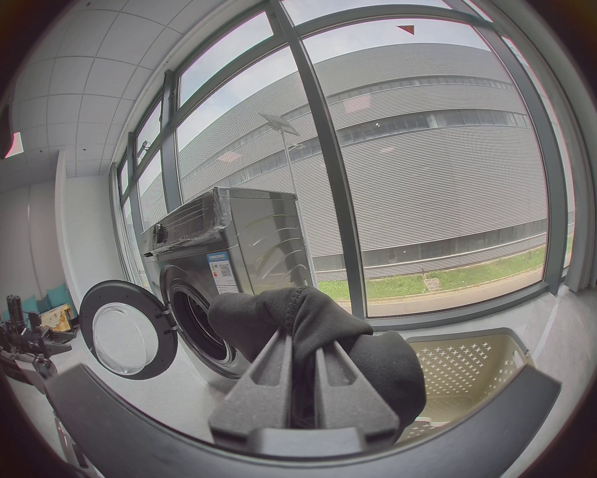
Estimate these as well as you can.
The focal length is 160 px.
Distance of the surface at (184, 149) from the lens in centimeters? Tell me briefly. Around 126.0 centimetres.
What distance separates the cloth seen at (299, 316) from the camera in centimeters? Tell me briefly. 7.8 centimetres from the camera.
What is the depth value of the surface at (412, 252) in centimeters? Tell me briefly. 74.1 centimetres, roughly.
Judge whether the surface at (180, 119) lies more than 50 centimetres away from the camera. (yes/no) yes
Checking: how far is the surface at (261, 200) from my camera right now in centimeters? Tell me briefly. Roughly 42.0 centimetres from the viewpoint.
Of the surface at (179, 284) and the surface at (326, 223), which sits deeper in the scene? Tell me briefly. It's the surface at (326, 223).
what's the real distance the surface at (184, 149) to the cloth seen at (299, 316)
Measure in centimeters. Tell me briefly. Just about 187.1 centimetres.
